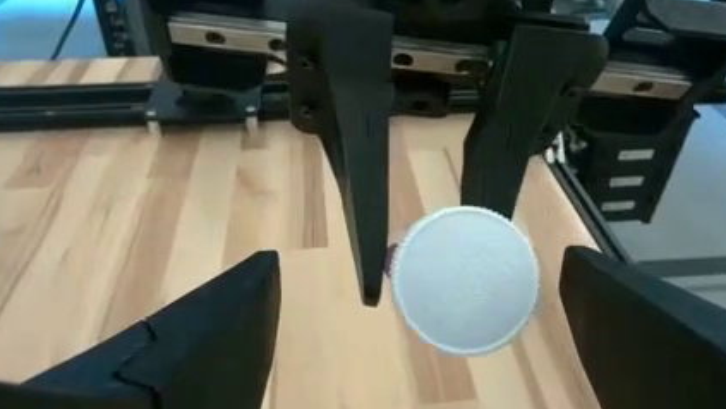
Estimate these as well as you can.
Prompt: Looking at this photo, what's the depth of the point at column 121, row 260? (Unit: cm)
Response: 46.4 cm

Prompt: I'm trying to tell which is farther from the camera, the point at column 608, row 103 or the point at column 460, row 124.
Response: The point at column 460, row 124

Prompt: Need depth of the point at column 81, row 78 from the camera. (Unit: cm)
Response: 72.0 cm

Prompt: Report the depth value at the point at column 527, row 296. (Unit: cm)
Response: 10.2 cm

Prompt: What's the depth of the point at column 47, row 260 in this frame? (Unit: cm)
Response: 46.3 cm

